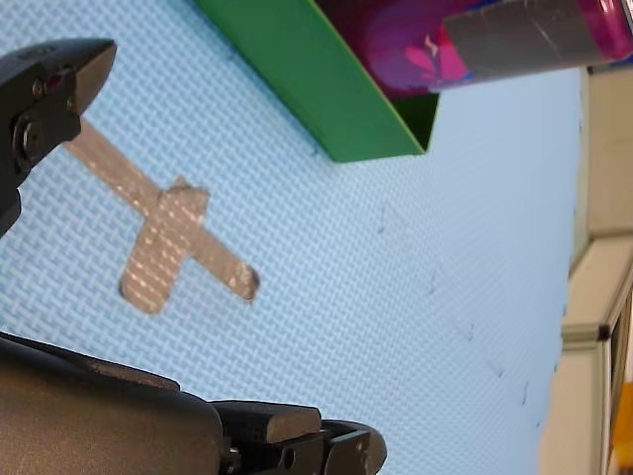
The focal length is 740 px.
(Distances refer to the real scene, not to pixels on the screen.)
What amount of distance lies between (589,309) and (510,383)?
2.799ft

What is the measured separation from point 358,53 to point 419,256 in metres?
0.137

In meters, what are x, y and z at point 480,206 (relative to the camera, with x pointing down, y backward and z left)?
(0.000, -0.430, -0.118)

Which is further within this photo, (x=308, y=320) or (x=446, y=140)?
(x=446, y=140)

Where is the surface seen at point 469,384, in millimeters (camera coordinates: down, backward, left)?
(106, -399, -107)

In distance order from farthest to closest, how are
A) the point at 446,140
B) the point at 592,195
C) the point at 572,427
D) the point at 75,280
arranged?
the point at 592,195
the point at 572,427
the point at 446,140
the point at 75,280

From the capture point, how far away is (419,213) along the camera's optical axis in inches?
14.63

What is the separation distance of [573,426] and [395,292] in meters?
0.954

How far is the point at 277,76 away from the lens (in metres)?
0.285

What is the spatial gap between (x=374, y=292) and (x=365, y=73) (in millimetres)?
113

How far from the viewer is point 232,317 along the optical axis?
26.3cm

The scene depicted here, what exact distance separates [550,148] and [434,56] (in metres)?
0.340

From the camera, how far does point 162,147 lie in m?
0.247

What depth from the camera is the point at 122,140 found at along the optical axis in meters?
0.234

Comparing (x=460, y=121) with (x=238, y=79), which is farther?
(x=460, y=121)

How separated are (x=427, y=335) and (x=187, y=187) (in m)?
0.174

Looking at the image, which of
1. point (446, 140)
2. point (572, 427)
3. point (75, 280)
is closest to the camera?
point (75, 280)

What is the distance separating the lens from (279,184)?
0.290 metres

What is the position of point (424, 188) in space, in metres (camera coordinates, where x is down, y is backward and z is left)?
(-0.009, -0.378, -0.073)

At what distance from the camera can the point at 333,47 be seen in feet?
0.854

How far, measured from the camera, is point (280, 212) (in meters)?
0.289

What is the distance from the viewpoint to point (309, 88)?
11.21 inches

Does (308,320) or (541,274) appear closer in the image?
(308,320)
